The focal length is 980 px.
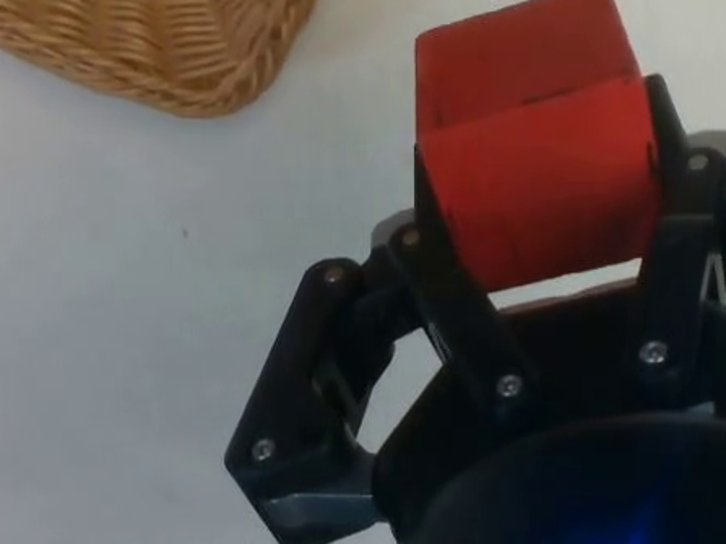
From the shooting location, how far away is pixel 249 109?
47.2 cm

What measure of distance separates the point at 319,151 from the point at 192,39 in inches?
3.77

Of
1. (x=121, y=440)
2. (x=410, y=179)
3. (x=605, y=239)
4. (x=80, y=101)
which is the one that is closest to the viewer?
(x=605, y=239)

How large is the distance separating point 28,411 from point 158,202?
160 millimetres

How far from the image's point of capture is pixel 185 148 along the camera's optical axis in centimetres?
48.2

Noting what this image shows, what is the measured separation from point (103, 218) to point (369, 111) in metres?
0.14

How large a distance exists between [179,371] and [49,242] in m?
0.10

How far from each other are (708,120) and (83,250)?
321 millimetres

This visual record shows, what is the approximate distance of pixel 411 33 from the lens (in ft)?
1.49

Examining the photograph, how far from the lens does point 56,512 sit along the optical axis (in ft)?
2.03

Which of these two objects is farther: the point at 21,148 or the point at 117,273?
the point at 117,273

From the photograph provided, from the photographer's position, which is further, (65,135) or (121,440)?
(121,440)

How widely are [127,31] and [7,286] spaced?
180 mm

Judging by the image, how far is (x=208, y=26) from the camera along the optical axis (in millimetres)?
414

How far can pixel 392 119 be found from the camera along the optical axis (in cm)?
47.8

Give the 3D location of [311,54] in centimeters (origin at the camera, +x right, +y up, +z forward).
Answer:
(-2.4, 10.0, 45.8)

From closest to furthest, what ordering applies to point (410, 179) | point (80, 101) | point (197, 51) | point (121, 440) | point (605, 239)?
point (605, 239) → point (197, 51) → point (80, 101) → point (410, 179) → point (121, 440)

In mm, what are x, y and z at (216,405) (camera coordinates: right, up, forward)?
(-84, -77, 575)

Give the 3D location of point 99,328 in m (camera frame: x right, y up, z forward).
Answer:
(-0.140, -0.031, 0.540)

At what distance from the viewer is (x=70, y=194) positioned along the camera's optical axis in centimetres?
49.3

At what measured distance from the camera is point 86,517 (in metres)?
0.62

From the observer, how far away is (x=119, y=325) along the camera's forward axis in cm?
53.9
